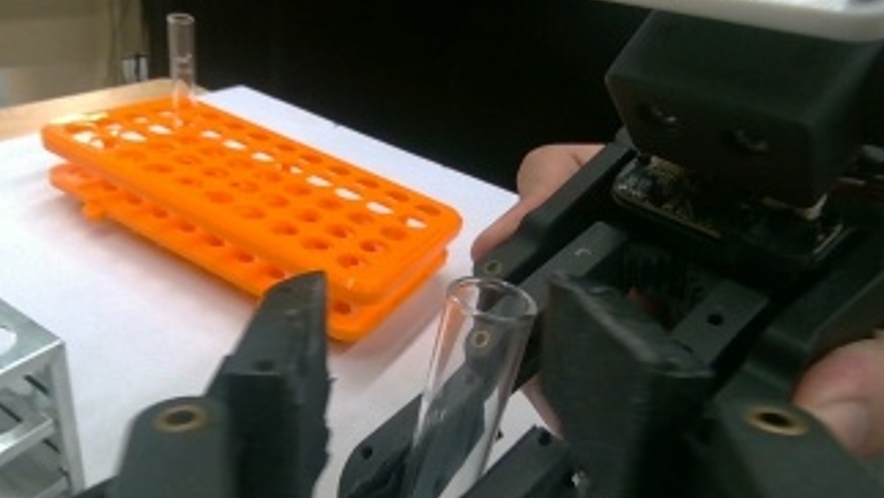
Query: Figure out the length of the orange plastic rack @ x=247, y=201.
Result: Looks like 9.7 inches.
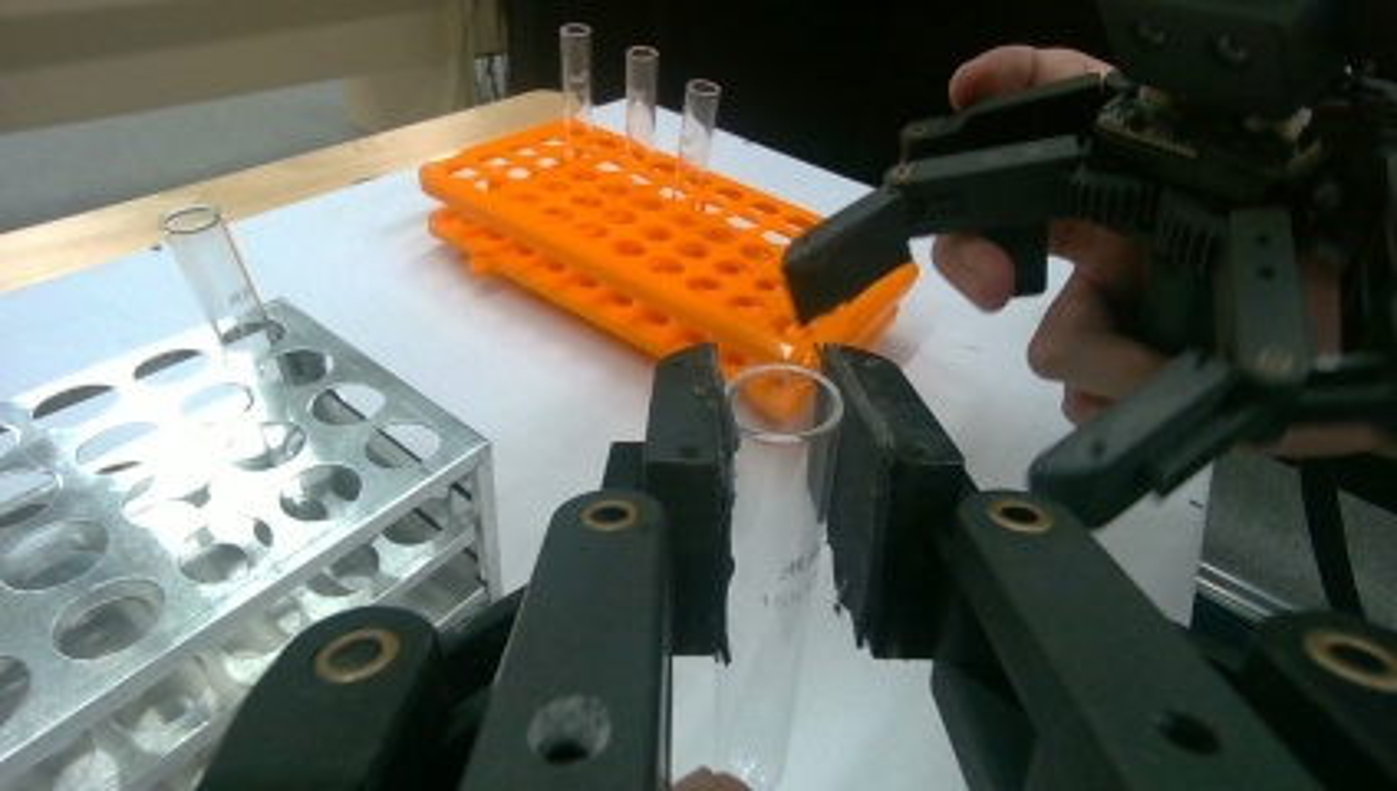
Query: Figure out the length of the tube @ x=196, y=232.
Result: Looks like 1.7 inches.
